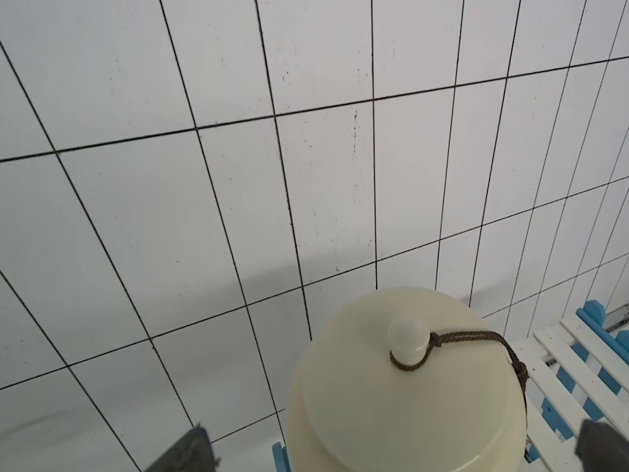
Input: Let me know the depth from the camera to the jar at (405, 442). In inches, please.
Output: About 6.2 inches
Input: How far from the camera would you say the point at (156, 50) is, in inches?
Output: About 9.8 inches
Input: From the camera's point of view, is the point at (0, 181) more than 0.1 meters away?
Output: Yes
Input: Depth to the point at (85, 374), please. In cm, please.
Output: About 35.9 centimeters
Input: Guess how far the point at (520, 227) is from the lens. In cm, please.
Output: About 43.3 centimeters
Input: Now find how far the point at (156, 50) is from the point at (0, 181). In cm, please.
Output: About 11.7 centimeters
